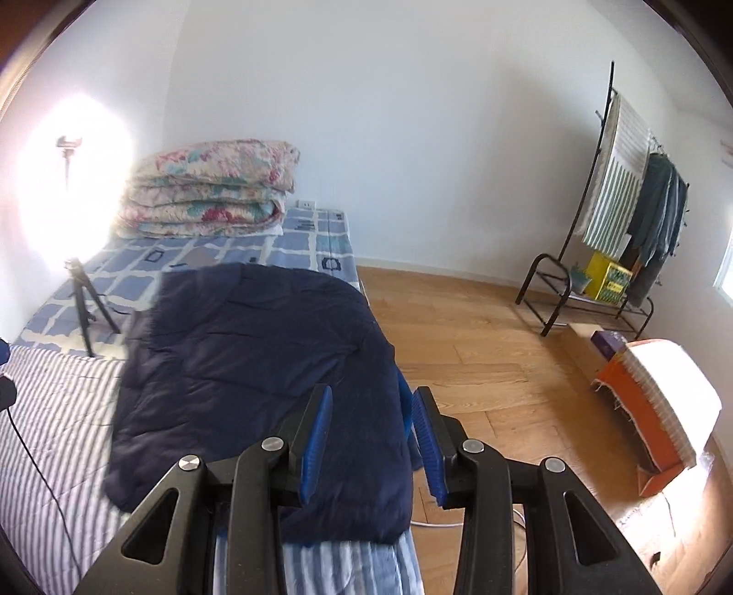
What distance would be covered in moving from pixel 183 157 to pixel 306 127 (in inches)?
22.13

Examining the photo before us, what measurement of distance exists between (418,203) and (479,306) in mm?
603

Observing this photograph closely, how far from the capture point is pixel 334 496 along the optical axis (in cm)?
15.6

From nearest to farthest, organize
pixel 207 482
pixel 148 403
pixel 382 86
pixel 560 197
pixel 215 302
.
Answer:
pixel 207 482
pixel 148 403
pixel 215 302
pixel 382 86
pixel 560 197

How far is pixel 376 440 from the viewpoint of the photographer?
0.649ft

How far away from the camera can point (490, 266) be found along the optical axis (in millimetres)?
1559

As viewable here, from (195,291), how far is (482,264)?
1.56 meters

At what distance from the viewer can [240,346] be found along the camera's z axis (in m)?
0.24

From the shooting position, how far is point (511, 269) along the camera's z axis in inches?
62.57

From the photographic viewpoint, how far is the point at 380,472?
0.581 ft

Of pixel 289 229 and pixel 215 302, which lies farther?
pixel 289 229

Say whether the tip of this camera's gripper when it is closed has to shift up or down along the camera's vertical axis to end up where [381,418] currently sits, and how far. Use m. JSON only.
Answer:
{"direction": "down", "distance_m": 0.045}

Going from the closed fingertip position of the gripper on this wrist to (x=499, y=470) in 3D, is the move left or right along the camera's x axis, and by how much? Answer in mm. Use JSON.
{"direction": "right", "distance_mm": 33}

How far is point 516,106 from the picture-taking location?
37.84 inches

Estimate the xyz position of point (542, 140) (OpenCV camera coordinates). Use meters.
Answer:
(0.932, -0.953, 1.068)

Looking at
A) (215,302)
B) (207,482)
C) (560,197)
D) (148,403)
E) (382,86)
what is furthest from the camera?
(560,197)

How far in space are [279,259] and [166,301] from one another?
50.3 cm

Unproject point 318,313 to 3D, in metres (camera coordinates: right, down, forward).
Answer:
(-0.056, -0.005, 0.309)

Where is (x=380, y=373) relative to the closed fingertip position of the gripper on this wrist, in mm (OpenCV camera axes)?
(10, 17, 135)

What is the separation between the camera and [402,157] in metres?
1.14

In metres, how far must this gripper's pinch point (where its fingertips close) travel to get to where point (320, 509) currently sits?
0.10

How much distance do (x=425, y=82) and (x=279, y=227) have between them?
927 mm

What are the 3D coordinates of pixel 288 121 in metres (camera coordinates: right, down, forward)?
(-0.354, -0.865, 0.983)

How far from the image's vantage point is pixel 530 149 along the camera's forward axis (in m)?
1.11

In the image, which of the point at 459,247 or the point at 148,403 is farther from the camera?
the point at 459,247

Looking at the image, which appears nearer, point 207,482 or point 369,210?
point 207,482

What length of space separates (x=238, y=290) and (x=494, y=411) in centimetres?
85.0
